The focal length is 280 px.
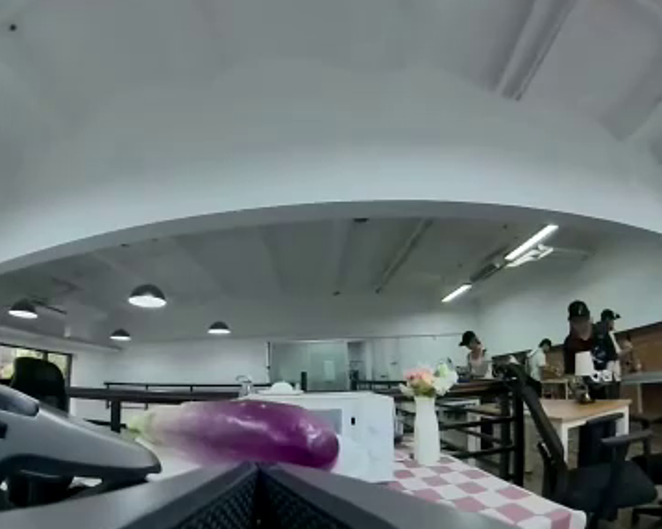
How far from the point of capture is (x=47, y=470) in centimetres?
5.5

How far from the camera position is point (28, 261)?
1669 mm

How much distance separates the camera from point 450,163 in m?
2.048

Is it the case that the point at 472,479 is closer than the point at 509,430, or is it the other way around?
the point at 472,479

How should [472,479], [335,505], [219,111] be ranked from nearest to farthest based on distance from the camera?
[335,505], [472,479], [219,111]

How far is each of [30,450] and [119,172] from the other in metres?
2.555

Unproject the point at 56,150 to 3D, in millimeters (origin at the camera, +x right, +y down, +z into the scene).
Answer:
(-2540, -1308, 1920)

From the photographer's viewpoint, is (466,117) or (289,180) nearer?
(289,180)

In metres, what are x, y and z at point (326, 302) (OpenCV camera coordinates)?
(-0.079, 0.730, 5.469)

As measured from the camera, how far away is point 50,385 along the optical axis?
79.7 centimetres

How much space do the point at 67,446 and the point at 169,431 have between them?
0.278 ft

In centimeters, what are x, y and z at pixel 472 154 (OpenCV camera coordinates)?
(107.9, -85.3, 211.2)

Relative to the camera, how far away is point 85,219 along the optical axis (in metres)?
1.728

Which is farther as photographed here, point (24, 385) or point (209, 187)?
point (209, 187)

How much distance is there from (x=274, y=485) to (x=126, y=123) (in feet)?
9.655

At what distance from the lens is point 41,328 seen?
3.429m

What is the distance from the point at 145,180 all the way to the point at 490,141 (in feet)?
8.864

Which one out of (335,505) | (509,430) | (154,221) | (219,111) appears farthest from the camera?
(219,111)

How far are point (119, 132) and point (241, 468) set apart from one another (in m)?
2.913

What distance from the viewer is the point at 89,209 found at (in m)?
1.761

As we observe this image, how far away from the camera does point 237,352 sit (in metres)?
4.957

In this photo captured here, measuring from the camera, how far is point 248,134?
79.67 inches

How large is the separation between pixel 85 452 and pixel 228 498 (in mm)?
73
